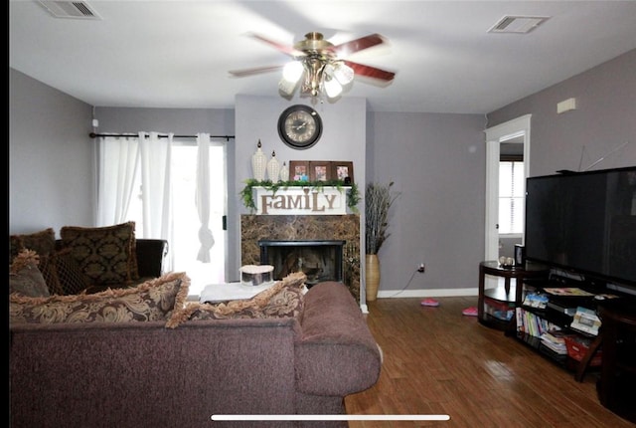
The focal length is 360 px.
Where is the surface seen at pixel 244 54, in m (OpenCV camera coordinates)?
(-0.56, -1.22, 2.73)

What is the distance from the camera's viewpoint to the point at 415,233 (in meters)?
4.62

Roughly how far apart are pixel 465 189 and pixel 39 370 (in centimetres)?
457

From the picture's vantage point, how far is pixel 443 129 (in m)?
4.62

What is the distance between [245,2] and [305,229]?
237 cm

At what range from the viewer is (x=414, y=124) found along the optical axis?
4582 mm

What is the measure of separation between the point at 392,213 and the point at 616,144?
2.31m

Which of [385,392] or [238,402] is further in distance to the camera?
[385,392]

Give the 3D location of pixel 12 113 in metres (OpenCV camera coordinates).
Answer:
(-0.38, -0.13, 0.45)

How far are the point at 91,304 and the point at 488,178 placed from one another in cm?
454

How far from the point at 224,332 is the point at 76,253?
263 cm

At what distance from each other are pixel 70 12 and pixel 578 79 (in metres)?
3.93

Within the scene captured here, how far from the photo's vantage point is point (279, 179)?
384cm

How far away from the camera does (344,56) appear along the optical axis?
2.02 meters

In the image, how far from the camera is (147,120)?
173 inches

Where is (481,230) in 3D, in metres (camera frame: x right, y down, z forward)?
(2.14, 0.21, 4.70)

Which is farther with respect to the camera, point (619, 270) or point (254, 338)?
point (619, 270)

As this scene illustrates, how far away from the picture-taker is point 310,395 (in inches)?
51.8

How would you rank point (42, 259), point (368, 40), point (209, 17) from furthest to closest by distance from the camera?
point (42, 259), point (209, 17), point (368, 40)

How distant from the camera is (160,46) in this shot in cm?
260

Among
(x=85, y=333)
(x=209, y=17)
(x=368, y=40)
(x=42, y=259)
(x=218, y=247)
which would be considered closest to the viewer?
(x=85, y=333)

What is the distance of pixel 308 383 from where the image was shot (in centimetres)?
128

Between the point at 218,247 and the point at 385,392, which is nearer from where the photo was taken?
the point at 385,392
